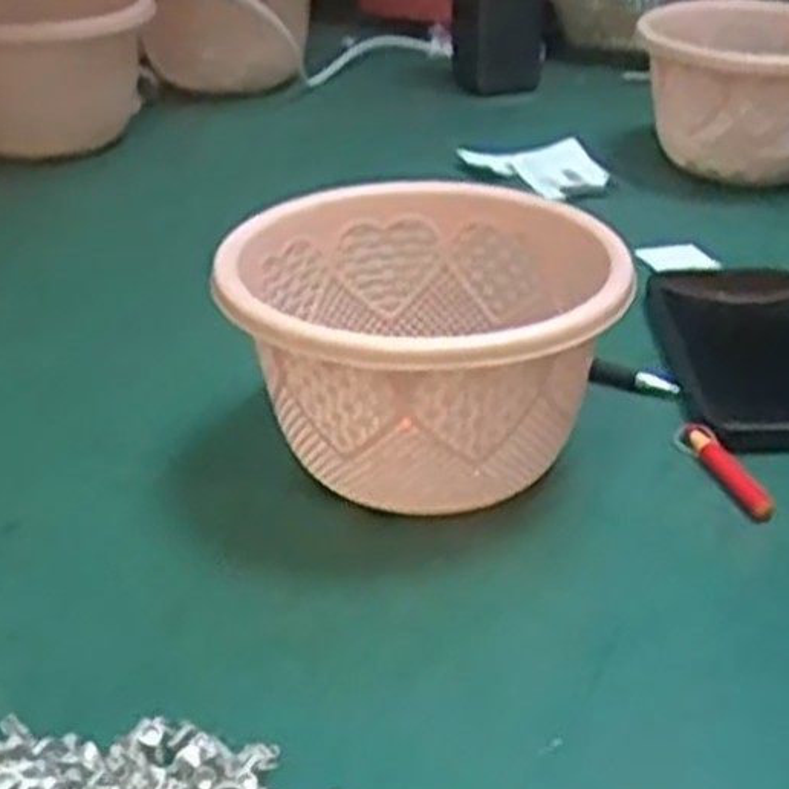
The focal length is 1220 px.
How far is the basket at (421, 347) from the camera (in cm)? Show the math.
Opposite edges: (209, 289), (636, 289)
Actual span ≈ 16.3 cm
Span in the image = 636 - 209 = 427 px
Distance = focal length × actual span / span in the image = 1220 × 16.3 / 427 = 46.6 cm
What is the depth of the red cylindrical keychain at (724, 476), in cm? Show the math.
Opposite edges: (683, 427), (771, 518)
Actual span ≈ 5.0 cm
Span in the image = √((771 - 683)² + (518 - 427)²) = 127 px
Distance = focal length × actual span / span in the image = 1220 × 5.0 / 127 = 48.0 cm
